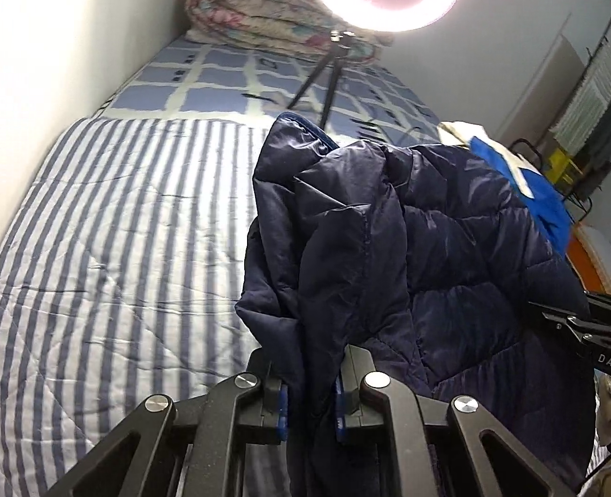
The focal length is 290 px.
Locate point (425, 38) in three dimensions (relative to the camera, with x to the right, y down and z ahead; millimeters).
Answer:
(629, -1116, 1141)

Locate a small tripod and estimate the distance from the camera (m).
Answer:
[334,80], 0.439 m

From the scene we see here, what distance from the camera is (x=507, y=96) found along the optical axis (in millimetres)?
1422

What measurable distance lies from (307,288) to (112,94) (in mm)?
602

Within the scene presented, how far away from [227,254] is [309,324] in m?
0.190

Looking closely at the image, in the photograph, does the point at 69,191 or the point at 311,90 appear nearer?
the point at 69,191

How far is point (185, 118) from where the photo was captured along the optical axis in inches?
16.00

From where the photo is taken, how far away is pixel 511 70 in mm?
1260

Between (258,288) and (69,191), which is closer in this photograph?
(258,288)

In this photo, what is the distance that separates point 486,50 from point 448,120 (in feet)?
1.861

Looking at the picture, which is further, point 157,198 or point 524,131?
point 524,131

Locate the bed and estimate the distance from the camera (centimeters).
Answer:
(95, 245), 22.3 centimeters

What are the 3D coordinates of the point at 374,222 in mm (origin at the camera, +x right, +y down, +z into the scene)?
(35, -14, 145)

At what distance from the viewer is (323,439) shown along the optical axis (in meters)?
0.085

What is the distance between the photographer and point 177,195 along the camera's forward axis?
0.292m

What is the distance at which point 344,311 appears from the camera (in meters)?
0.096

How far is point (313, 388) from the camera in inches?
3.47

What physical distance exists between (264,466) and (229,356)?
9.1cm

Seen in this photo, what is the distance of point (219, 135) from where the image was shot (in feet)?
1.248

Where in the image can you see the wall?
[25,70]
